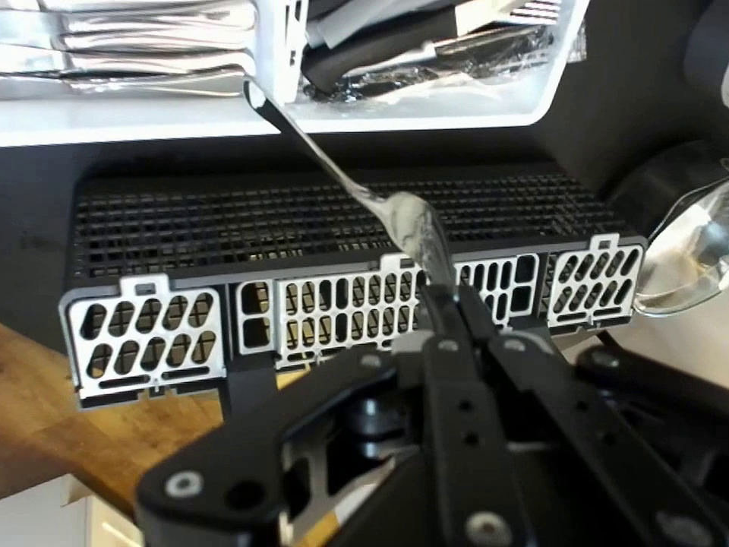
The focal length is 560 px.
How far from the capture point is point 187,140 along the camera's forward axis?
1.385ft

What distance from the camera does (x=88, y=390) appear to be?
35.4 cm

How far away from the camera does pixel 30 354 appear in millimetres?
1483

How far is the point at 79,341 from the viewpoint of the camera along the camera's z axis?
342mm

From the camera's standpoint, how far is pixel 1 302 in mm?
467

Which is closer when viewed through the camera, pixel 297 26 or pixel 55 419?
pixel 297 26

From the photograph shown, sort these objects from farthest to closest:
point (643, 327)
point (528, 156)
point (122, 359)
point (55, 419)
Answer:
1. point (55, 419)
2. point (643, 327)
3. point (528, 156)
4. point (122, 359)

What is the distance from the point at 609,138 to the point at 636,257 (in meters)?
0.171

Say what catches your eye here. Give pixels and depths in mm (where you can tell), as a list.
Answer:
- dark cutlery basket (199, 220): 390 mm
- fork (352, 186)

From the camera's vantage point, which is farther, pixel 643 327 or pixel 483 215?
pixel 643 327

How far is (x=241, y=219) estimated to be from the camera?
392 millimetres

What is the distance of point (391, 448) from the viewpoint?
0.395 feet

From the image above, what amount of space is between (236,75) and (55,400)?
1.579 metres

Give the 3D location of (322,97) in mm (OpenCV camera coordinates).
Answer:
(-30, -126, 399)

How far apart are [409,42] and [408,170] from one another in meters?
0.107

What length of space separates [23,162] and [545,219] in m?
0.387

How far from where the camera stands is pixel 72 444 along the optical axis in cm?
179.0

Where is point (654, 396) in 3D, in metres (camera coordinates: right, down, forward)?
(0.058, 0.025, 0.112)
